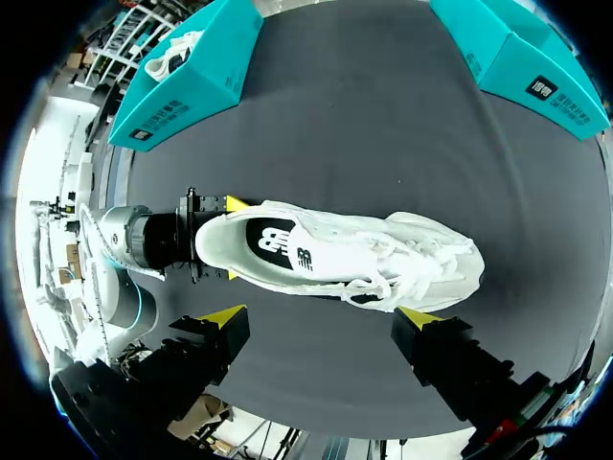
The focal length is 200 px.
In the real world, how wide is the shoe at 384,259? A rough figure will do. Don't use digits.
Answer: Seven centimetres
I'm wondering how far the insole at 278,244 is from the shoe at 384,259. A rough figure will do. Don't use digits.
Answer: Twelve centimetres
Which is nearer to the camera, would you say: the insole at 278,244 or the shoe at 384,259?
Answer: The shoe
